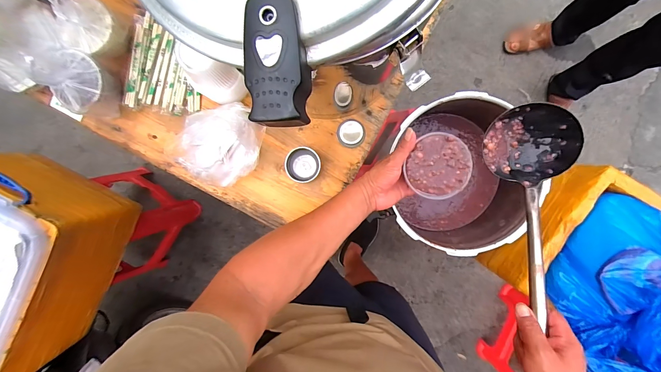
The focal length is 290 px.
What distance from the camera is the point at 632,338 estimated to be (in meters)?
0.554

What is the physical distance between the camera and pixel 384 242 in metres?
1.417

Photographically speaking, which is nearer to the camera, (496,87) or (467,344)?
(496,87)

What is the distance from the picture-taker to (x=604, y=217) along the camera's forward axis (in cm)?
57.5

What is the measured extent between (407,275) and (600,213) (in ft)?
3.037

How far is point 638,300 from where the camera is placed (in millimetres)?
530

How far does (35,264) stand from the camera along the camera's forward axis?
2.196 feet

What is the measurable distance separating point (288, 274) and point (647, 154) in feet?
5.920

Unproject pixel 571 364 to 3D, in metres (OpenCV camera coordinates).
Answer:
(0.294, 0.218, 0.357)

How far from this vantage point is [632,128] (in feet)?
4.288

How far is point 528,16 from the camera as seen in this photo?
1.336 m

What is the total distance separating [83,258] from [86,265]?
0.108ft

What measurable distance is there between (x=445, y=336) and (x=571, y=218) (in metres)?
1.067

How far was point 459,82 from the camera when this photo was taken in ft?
4.306

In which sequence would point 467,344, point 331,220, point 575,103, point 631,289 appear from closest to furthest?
1. point 331,220
2. point 631,289
3. point 575,103
4. point 467,344

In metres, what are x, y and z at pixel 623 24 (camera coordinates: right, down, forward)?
(1.292, -0.711, 1.293)

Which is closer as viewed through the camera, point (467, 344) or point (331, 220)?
point (331, 220)

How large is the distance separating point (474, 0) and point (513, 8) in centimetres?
21.7

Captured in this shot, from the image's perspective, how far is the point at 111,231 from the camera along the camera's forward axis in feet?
2.690

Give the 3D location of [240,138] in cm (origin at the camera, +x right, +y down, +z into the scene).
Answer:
(-17.4, -9.1, 56.5)

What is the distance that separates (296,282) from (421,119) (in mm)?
576

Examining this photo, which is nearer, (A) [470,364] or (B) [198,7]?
(B) [198,7]

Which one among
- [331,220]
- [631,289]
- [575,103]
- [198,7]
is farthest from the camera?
[575,103]
